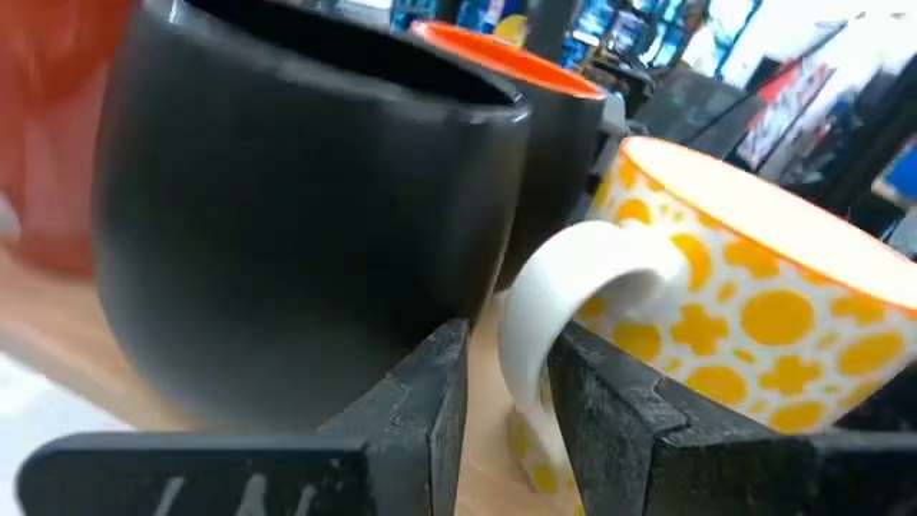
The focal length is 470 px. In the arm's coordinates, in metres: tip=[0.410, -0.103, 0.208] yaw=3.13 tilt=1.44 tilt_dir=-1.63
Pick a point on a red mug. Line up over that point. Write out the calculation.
Red mug: at (59, 33)
Spot straight below the gripper: (505, 343)
Error right in the picture ~ -0.126 m
Error up in the picture ~ 0.040 m
Picture right, in the arm's axes = (cos(yaw), sin(yaw)) = (cos(3.13), sin(3.13)) = (-1.000, 0.012)
Picture up, in the arm's axes = (-sin(yaw), cos(yaw)) = (-0.012, -1.000)
Move = error right * picture right + error up * picture up = -0.126 * (-1.000, 0.012) + 0.040 * (-0.012, -1.000) = (0.126, -0.042) m
New position = tip + move = (0.410, -0.103) + (0.126, -0.042) = (0.536, -0.145) m
Distance to move = sqrt(0.126**2 + (-0.042)**2) = 0.133 m
Lined up before the move (within 0.02 m)? 0.133 >= 0.02, so no
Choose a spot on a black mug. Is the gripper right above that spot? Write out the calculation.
Black mug: at (310, 164)
Spot straight below the gripper: (505, 343)
Error right in the picture ~ -0.050 m
Error up in the picture ~ -0.012 m (as if seen from straight overhead; perspective puts the point's pixel above the landing spot)
Picture right, in the arm's axes = (cos(yaw), sin(yaw)) = (cos(3.13), sin(3.13)) = (-1.000, 0.012)
Picture up, in the arm's axes = (-sin(yaw), cos(yaw)) = (-0.012, -1.000)
Move = error right * picture right + error up * picture up = -0.050 * (-1.000, 0.012) + (-0.012) * (-0.012, -1.000) = (0.050, 0.011) m
New position = tip + move = (0.410, -0.103) + (0.050, 0.011) = (0.460, -0.092) m
Distance to move = sqrt(0.050**2 + 0.011**2) = 0.051 m
Lined up (within 0.02 m)? 0.051 >= 0.02, so no
